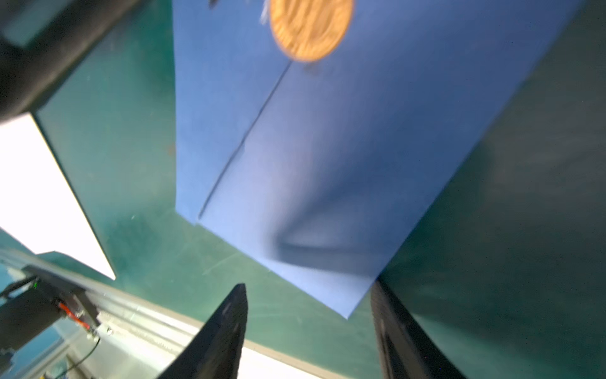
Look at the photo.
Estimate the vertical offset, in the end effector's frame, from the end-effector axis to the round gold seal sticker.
10 centimeters up
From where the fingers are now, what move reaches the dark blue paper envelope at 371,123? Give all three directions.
2 centimeters to the right, then 7 centimeters up, then 1 centimeter forward
